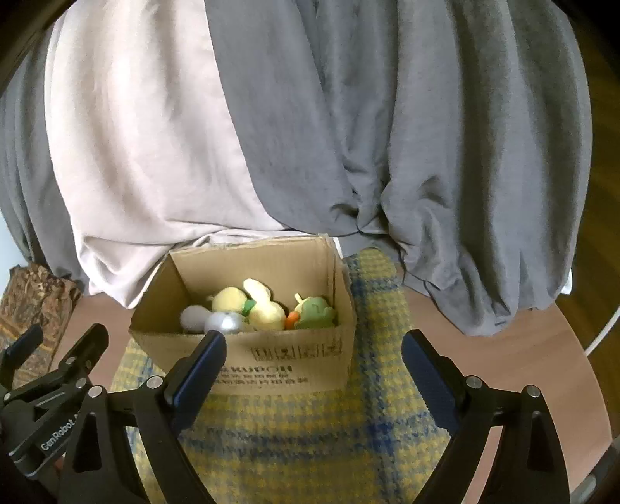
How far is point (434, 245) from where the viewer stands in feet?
1.287

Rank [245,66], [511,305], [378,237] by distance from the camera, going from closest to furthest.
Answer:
[245,66] < [511,305] < [378,237]

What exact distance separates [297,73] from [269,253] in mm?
255

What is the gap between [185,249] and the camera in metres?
0.303

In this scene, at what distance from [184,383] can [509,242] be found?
0.418 metres

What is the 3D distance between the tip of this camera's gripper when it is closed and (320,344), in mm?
83

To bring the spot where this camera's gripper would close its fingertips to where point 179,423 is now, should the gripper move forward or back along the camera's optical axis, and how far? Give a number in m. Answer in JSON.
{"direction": "back", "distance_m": 0.072}

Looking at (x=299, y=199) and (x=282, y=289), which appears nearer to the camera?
(x=282, y=289)

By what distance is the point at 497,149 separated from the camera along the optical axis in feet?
0.714

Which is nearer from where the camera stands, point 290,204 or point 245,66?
point 245,66

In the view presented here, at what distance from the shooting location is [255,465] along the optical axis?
0.208 meters

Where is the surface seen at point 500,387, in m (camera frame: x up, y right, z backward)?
(-0.189, 0.294, -0.250)

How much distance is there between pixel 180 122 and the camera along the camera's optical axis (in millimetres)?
291

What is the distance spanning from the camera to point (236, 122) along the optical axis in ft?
1.147

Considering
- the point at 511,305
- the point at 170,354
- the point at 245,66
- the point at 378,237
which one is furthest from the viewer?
the point at 378,237

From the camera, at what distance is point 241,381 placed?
24.9cm

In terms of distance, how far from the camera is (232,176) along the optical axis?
0.416 metres

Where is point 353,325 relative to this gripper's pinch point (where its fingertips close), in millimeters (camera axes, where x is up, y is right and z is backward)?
(-13, 33, -67)

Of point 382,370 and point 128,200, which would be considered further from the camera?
point 128,200

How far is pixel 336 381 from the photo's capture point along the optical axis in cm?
26.5

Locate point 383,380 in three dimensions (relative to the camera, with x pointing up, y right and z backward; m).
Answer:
(-0.159, 0.098, -0.296)

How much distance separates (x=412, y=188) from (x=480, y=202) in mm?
151

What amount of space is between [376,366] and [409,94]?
37.4 centimetres

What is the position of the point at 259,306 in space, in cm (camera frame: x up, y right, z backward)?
(-5.7, -7.8, -33.4)

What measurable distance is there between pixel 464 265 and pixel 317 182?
30.6 cm

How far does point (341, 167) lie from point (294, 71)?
0.166 metres

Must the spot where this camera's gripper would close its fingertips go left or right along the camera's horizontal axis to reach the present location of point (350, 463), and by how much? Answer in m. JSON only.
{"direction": "right", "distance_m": 0.043}
